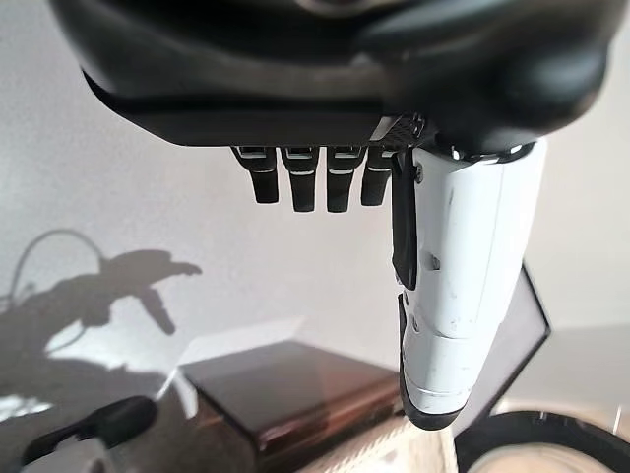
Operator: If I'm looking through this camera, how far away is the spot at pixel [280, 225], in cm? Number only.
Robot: 86.5
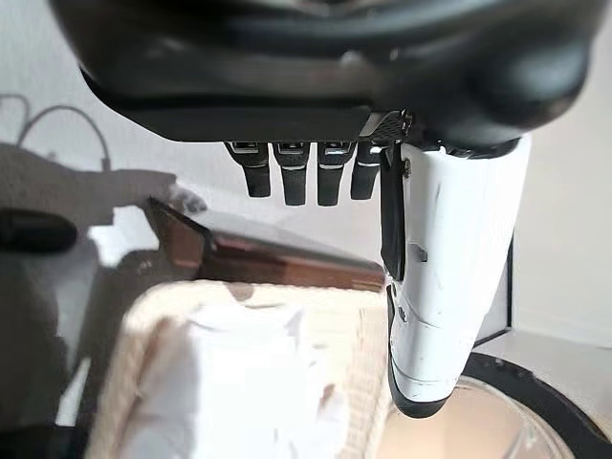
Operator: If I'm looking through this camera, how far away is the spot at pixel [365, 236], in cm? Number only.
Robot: 94.6
